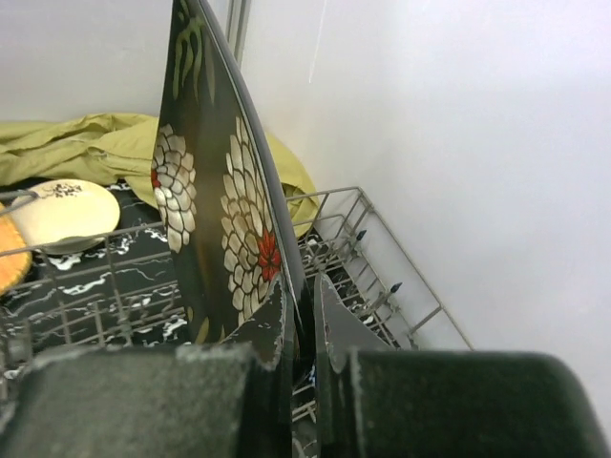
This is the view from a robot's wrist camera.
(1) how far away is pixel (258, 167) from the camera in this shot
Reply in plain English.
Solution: From where the picture was taken, pixel (258, 167) is about 14.1 cm away.
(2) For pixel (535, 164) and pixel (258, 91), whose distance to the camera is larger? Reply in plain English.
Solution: Of pixel (535, 164) and pixel (258, 91), the more remote from the camera is pixel (258, 91).
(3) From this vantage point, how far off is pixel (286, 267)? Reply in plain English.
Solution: The range from the camera to pixel (286, 267) is 12.4 cm.
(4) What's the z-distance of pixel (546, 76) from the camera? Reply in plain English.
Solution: Pixel (546, 76) is at a depth of 34.8 cm.
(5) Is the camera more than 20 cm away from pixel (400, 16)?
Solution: yes
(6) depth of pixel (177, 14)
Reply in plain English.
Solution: The range from the camera to pixel (177, 14) is 18.3 cm.
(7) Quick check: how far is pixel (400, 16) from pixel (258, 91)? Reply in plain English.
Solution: The distance from pixel (400, 16) to pixel (258, 91) is 37.6 cm.
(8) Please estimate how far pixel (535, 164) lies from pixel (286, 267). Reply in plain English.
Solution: A straight line from pixel (535, 164) to pixel (286, 267) would be 35.6 cm long.
